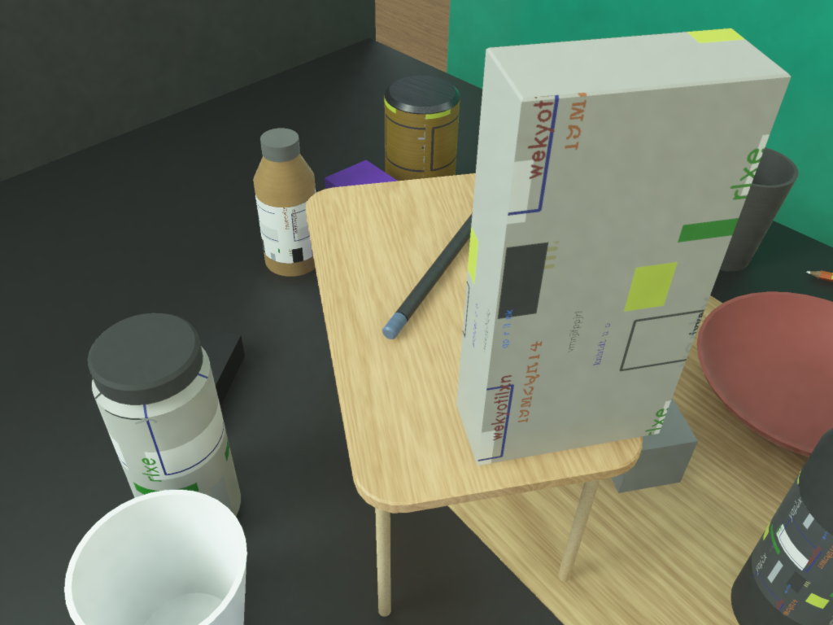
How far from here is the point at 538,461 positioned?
356 millimetres

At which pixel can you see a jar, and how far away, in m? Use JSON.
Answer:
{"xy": [163, 408], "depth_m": 0.394}

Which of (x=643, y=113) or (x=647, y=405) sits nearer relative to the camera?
(x=643, y=113)

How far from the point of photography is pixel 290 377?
1.932ft

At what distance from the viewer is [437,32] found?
2894 millimetres

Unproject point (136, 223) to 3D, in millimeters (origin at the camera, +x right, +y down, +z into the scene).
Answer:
(-263, -84, 728)

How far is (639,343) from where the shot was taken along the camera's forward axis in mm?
319

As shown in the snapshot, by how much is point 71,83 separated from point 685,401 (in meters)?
0.653

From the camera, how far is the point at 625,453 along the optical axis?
36.0cm

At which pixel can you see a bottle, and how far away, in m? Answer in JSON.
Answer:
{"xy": [284, 203], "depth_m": 0.624}

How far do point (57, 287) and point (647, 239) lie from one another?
0.543m

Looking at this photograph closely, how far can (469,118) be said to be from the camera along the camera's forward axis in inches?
34.87

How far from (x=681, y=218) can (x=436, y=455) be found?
154mm

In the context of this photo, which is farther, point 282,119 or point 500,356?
point 282,119

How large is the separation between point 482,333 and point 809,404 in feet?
1.236

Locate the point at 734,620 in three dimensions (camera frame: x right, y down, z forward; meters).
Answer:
(0.187, 0.180, 0.454)

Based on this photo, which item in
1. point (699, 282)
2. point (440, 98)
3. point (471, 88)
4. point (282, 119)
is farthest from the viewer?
point (471, 88)

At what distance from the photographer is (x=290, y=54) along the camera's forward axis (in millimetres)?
958

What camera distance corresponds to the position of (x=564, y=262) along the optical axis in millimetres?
278
